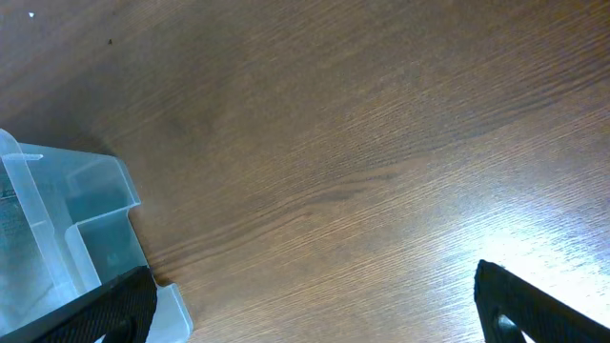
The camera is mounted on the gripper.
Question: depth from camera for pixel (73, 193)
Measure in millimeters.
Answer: 311

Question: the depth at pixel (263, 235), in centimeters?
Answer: 35

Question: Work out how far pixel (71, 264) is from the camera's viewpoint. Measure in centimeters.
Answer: 25

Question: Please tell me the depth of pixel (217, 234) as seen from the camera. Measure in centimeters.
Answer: 36

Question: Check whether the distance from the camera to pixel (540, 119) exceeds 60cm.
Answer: no

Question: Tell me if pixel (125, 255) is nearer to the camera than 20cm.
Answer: no

